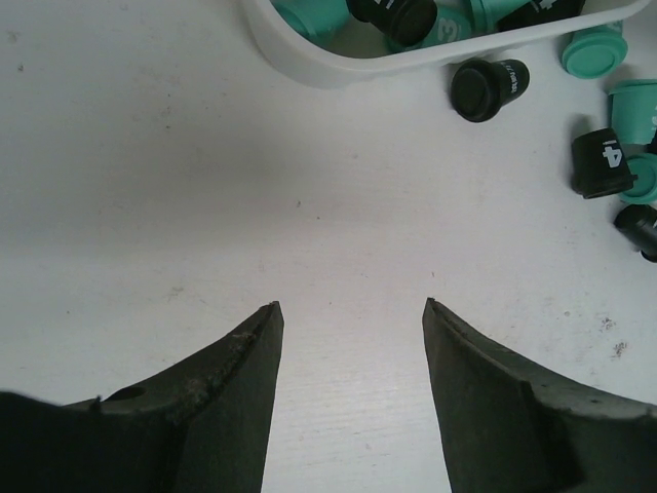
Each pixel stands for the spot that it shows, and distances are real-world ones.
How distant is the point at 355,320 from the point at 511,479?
0.182 meters

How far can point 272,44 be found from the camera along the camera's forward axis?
0.197m

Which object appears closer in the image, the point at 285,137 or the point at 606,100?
the point at 285,137

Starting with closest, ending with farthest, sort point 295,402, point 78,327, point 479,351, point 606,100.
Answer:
point 479,351, point 78,327, point 295,402, point 606,100

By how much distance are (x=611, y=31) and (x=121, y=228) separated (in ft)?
1.058

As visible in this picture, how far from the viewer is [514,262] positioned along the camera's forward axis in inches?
11.18

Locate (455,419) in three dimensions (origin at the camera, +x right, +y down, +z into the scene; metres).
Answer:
(0.032, 0.043, 0.100)

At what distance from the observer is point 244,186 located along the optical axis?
0.226 metres

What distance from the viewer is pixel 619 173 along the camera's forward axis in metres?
0.268

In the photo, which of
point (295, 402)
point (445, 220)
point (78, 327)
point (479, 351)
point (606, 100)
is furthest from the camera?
point (606, 100)

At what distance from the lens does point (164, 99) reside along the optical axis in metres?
0.211

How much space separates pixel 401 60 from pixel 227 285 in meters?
0.146

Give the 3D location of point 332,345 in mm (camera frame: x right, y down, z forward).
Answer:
(2, 60, 248)

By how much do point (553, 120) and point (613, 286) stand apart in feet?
0.459

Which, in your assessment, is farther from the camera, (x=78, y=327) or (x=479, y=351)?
(x=78, y=327)

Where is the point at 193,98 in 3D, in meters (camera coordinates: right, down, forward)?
(-0.073, -0.081, 0.215)

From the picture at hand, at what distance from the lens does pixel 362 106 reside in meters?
0.243

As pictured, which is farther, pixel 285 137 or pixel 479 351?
pixel 285 137

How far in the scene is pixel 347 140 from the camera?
0.793 ft

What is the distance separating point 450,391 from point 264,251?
14.9cm

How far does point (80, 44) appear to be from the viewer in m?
0.198

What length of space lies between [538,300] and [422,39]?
199 mm

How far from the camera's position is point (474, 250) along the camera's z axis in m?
0.273
